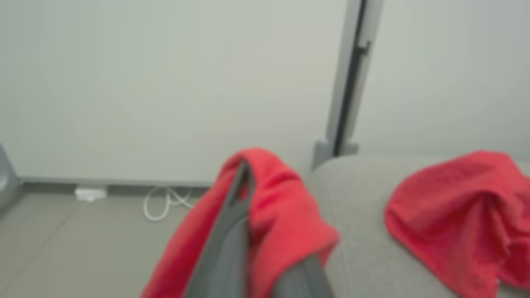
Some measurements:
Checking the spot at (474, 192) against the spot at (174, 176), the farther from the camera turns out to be the spot at (174, 176).
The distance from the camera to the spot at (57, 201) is 841 mm.
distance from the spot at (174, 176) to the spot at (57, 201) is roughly 384 mm
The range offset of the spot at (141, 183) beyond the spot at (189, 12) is 236 mm.
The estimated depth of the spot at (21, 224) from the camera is 756 mm.
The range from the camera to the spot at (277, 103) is 708 mm.
